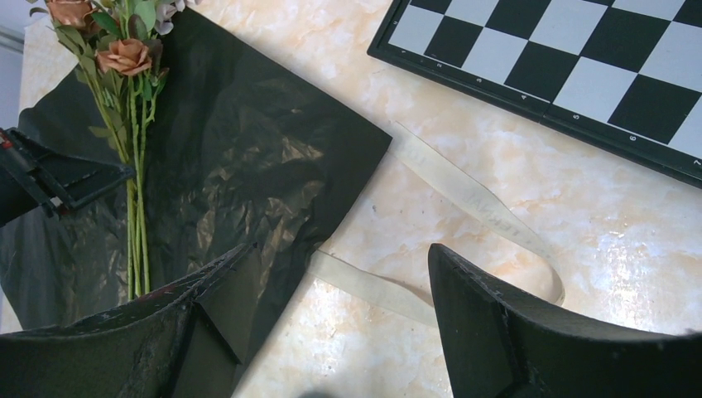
- lens-to-loose cream ribbon at (472, 195) distance: 0.287 m.
- Euclidean the spot at (55, 67)–the loose cream ribbon at (472, 195): 0.739 m.
- range to the spot at (55, 67): 0.623 m.
- depth gap the spot at (23, 251) vs the spot at (260, 200): 0.169 m.
- depth of the spot at (598, 65): 0.239 m.
- the spot at (579, 255) camera depth: 0.250 m.
